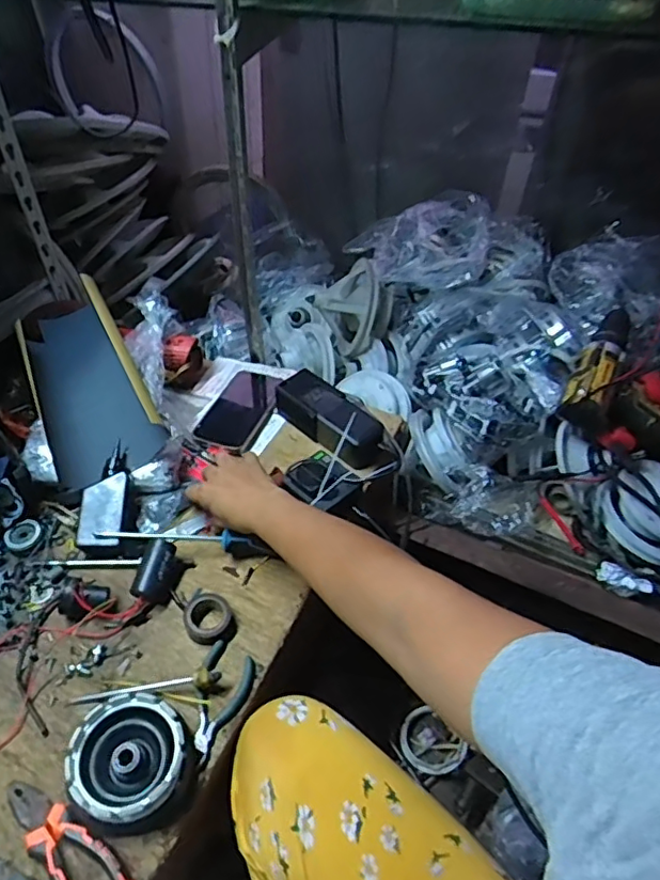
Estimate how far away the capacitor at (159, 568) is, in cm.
67.4
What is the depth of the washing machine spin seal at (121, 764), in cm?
53.9
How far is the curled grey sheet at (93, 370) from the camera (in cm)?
78.5
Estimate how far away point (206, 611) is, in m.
0.629
